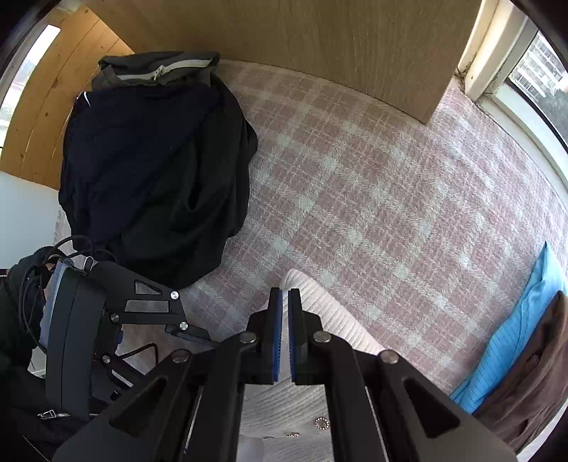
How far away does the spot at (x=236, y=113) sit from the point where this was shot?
15.6 centimetres.

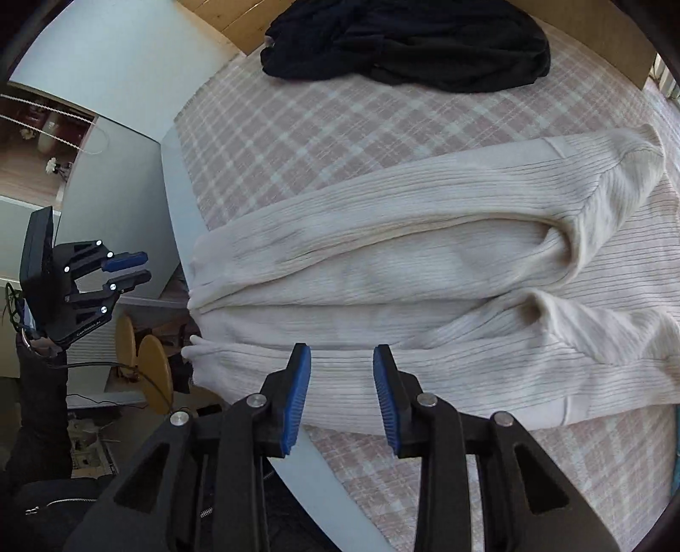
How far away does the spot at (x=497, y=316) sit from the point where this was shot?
14.0 centimetres.

